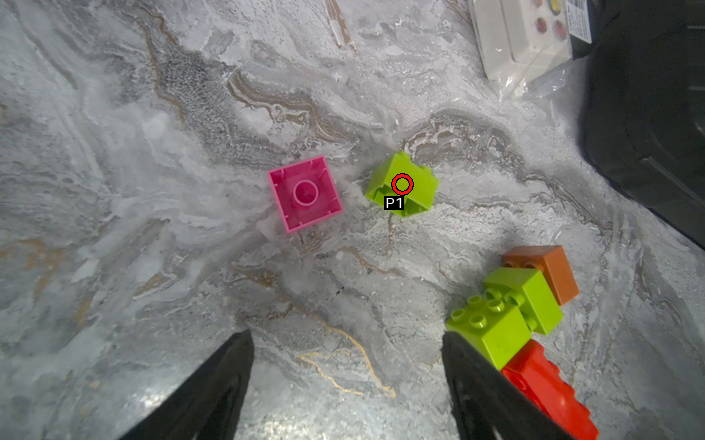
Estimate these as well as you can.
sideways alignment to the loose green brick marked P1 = right by 3 centimeters
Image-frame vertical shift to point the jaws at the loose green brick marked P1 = up
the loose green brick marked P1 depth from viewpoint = 14 centimeters
